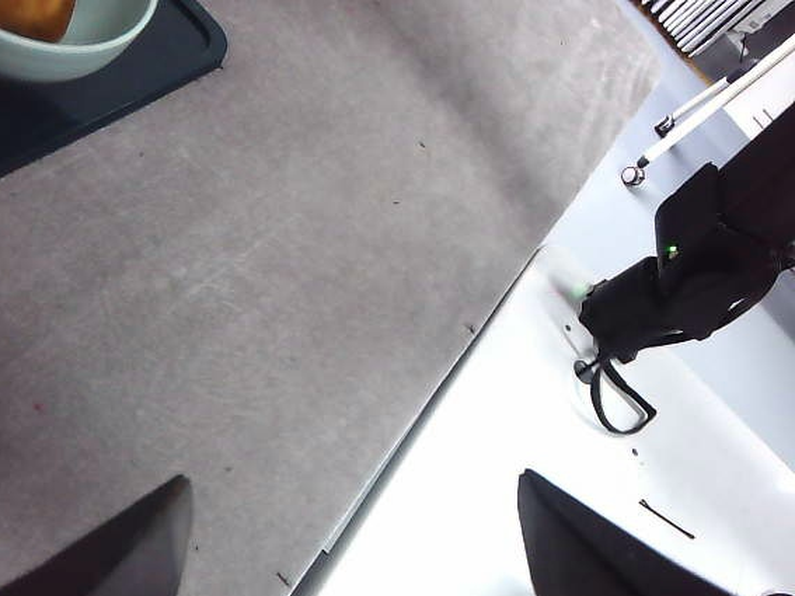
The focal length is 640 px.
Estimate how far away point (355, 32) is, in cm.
52.6
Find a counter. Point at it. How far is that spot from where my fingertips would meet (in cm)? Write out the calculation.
Where the fingertips would meet: at (362, 490), depth ≈ 12.3 cm
Counter: at (250, 310), depth ≈ 36.7 cm
Ahead = object depth - fingertip depth = 36.7 - 12.3 = 24.4 cm
Right of the fingertips ≈ -6.3 cm
Down from the fingertips ≈ -4.5 cm
Straight-line distance = sqrt(ahead^2 + right^2 + down^2) = sqrt(24.4^2 + (-6.3)^2 + (-4.5)^2) = 25.6 cm
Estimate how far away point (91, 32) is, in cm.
34.5
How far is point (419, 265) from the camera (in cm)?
45.5
